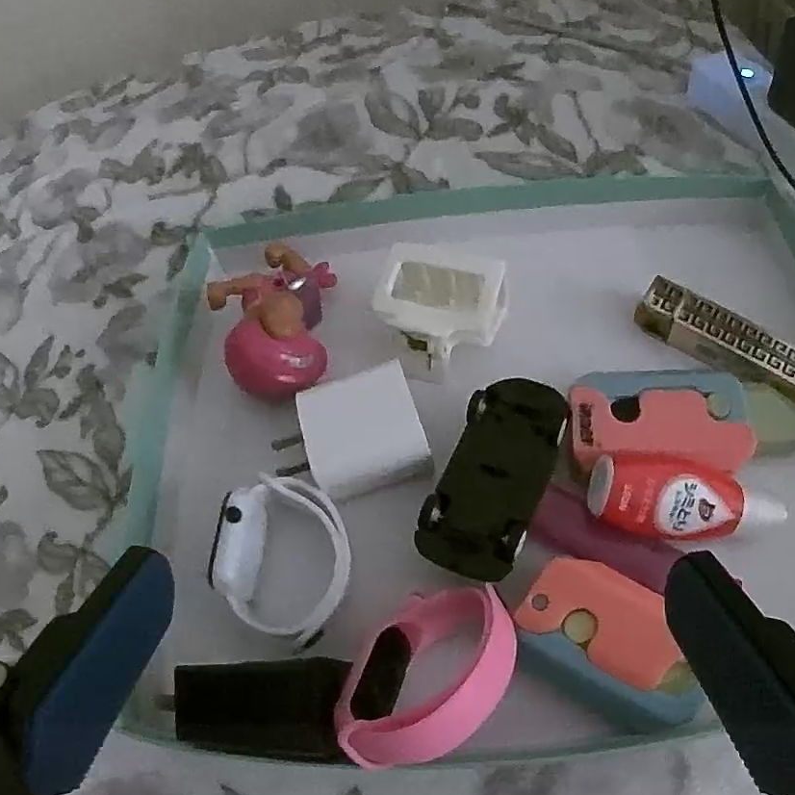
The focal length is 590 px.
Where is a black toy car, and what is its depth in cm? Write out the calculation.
Pixel: (495, 477)
Opposite edges: (449, 457), (541, 497)
Size in pixels = sqrt((541 - 449)**2 + (497 - 457)**2) = 100 px
Real size ~ 3.4 cm
Depth = focal length * real size / size in pixels = 590 * 3.4 / 100 = 20.1 cm
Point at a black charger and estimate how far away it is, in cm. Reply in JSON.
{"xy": [247, 705], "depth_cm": 15.5}
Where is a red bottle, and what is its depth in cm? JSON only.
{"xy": [674, 500], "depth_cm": 17.6}
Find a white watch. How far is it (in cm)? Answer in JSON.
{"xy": [277, 556], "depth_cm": 21.8}
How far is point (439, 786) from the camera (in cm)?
16.5
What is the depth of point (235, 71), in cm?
44.0
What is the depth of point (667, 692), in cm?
15.3
